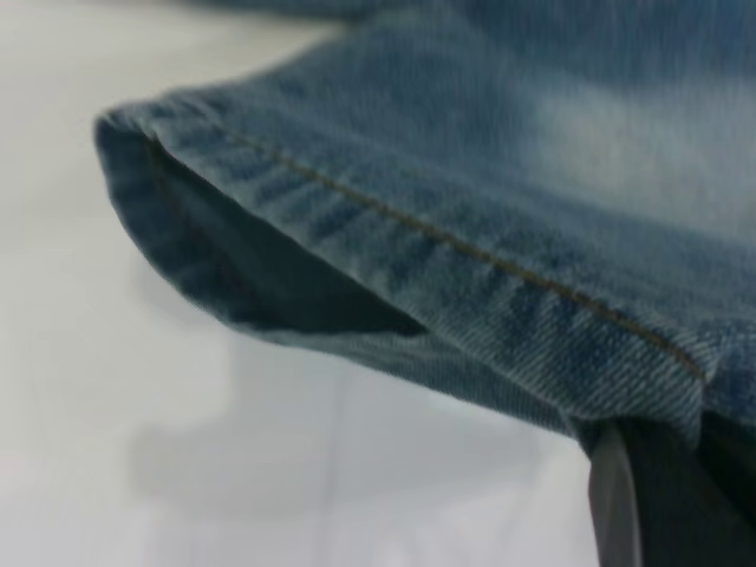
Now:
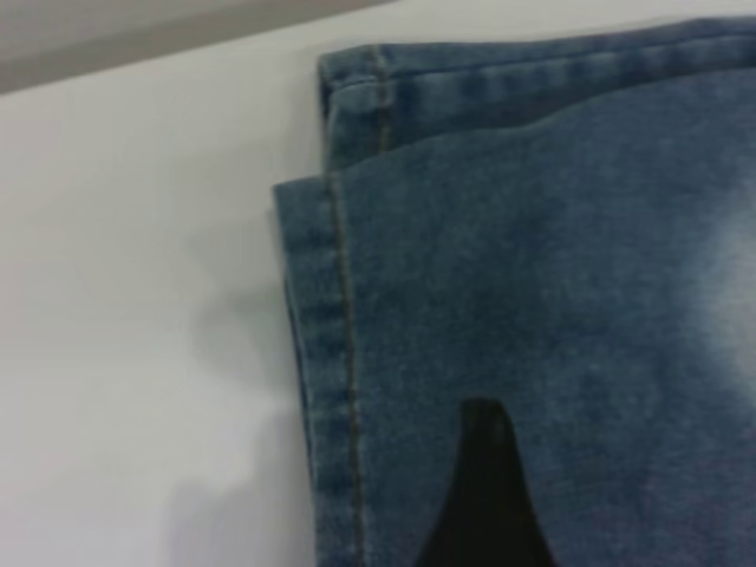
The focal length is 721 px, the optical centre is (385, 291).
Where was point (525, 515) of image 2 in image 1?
on the gripper
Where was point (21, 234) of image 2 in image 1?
out of view
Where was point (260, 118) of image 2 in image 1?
out of view
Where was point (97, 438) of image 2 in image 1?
out of view
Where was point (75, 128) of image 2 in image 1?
out of view
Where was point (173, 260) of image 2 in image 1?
out of view
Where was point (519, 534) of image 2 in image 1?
on the gripper
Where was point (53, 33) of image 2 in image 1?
out of view
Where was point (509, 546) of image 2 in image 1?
on the gripper
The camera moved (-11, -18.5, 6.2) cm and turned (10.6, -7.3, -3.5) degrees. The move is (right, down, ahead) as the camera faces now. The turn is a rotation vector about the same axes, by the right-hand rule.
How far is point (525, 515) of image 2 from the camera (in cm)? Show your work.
Match in image 1: it moves with the camera, so can't triangulate
Estimated depth ≈ 8.9 cm
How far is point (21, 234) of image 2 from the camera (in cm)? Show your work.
Match in image 1: out of view, so can't triangulate
Estimated depth ≈ 24.1 cm
